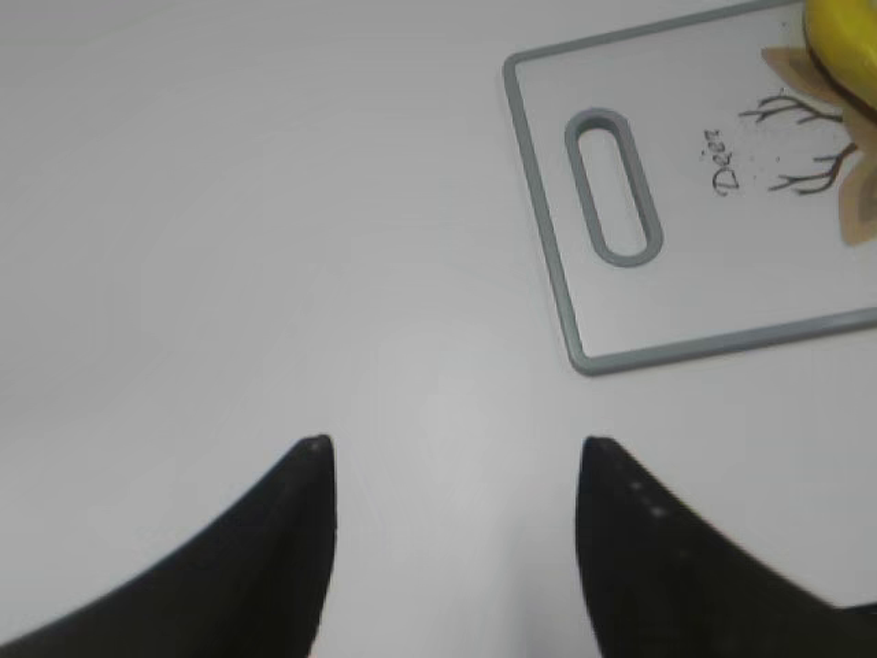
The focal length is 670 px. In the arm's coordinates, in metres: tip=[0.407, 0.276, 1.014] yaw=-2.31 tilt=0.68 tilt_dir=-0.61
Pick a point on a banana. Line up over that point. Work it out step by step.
Banana: pixel (842, 26)
Spot straight below the gripper: (492, 517)
Gap right in the image ≈ 0.198 m
Gap up in the image ≈ 0.264 m
Image right, in the arm's axes = (cos(yaw), sin(yaw)) = (cos(-2.31), sin(-2.31)) = (-0.674, -0.739)
Image up, in the arm's axes = (-sin(yaw), cos(yaw)) = (0.739, -0.674)
Move = gap right × image right + gap up × image up = 0.198 × (-0.674, -0.739) + 0.264 × (0.739, -0.674) = (0.062, -0.324) m
Goal = tip + move = (0.407, 0.276) + (0.062, -0.324) = (0.469, -0.048) m
Length of the move = √(0.062² + (-0.324)²) = 0.330 m
Lined up before the move (within 0.02 m)? 0.330 ≥ 0.02, so no
